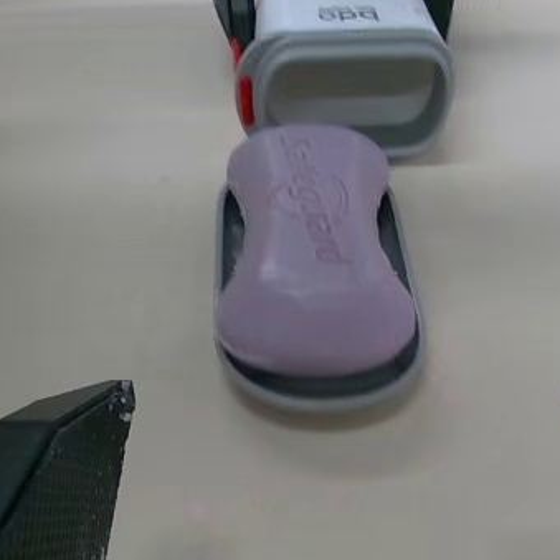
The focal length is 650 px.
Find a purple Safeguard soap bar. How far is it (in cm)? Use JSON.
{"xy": [316, 308], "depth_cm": 15.3}
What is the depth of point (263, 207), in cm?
17.7
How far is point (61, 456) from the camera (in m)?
0.073
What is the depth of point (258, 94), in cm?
21.4
